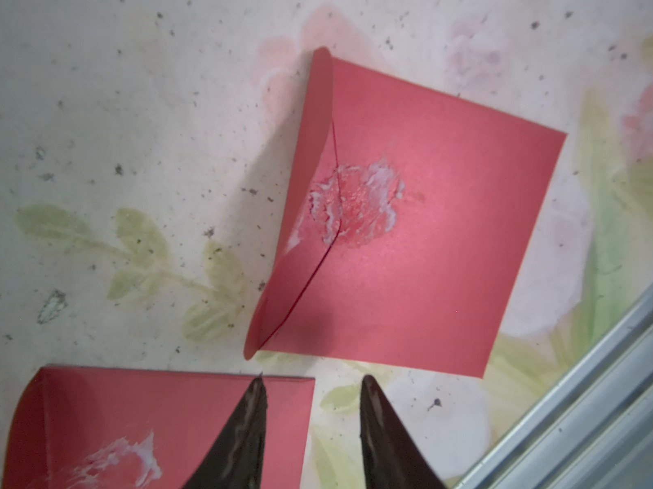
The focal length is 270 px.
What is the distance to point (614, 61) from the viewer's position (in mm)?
117

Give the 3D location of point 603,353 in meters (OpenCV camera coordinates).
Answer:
(0.142, 0.052, 0.150)

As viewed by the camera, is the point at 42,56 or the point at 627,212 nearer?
the point at 42,56

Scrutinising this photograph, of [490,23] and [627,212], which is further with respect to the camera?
[627,212]

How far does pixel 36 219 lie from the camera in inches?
3.70

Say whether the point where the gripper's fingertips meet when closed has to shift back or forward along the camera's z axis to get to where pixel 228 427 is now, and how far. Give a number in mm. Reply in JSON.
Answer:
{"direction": "back", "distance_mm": 25}

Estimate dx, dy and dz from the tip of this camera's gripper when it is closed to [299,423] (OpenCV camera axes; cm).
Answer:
(-0.8, 3.0, 3.3)

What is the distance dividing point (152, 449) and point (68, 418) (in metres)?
0.036

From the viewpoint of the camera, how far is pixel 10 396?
0.106 meters

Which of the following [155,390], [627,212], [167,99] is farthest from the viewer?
[627,212]

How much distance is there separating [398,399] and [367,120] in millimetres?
120

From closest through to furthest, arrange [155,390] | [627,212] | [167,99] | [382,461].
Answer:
1. [382,461]
2. [167,99]
3. [155,390]
4. [627,212]

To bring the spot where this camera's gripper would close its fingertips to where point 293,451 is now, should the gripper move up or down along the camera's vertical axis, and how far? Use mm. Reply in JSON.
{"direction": "down", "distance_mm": 44}

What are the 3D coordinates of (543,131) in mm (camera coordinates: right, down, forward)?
(89, -44, 117)

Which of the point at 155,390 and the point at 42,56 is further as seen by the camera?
the point at 155,390

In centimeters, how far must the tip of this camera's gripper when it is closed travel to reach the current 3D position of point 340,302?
3.5

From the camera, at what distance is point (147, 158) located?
9.6 centimetres

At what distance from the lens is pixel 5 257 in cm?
9.5

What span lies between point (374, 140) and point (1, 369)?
6.67 inches

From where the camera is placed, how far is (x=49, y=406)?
0.108 meters

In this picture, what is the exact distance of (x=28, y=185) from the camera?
0.300 ft

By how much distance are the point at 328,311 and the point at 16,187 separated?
123mm

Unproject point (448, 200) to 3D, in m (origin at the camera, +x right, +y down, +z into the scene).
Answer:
(0.051, -0.017, 0.117)

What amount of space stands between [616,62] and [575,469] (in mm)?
192

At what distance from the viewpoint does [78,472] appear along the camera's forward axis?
115mm

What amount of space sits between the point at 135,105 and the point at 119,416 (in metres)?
0.118

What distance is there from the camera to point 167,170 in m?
0.098
